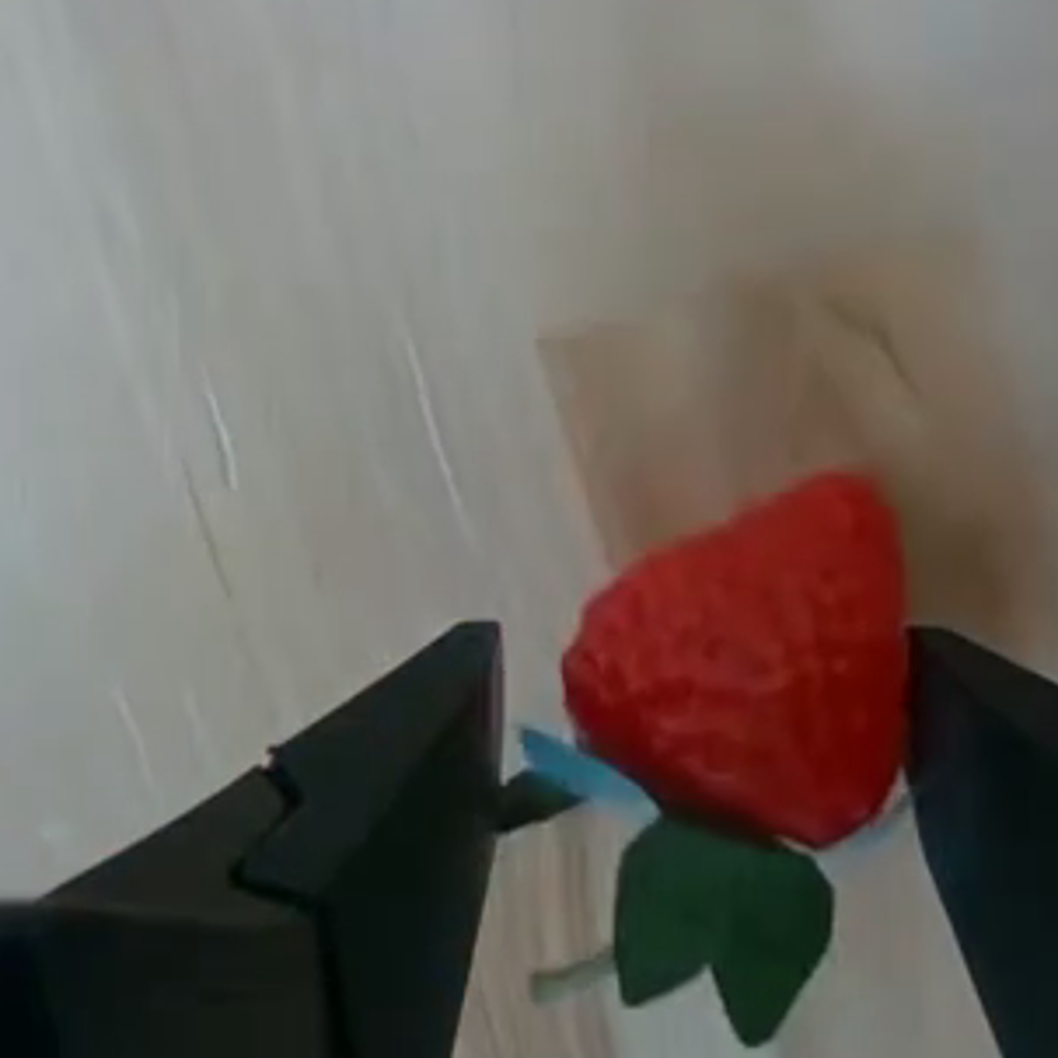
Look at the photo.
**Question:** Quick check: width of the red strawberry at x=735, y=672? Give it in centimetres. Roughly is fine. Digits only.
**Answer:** 3

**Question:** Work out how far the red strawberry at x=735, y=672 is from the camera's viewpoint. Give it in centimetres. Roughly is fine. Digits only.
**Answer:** 10

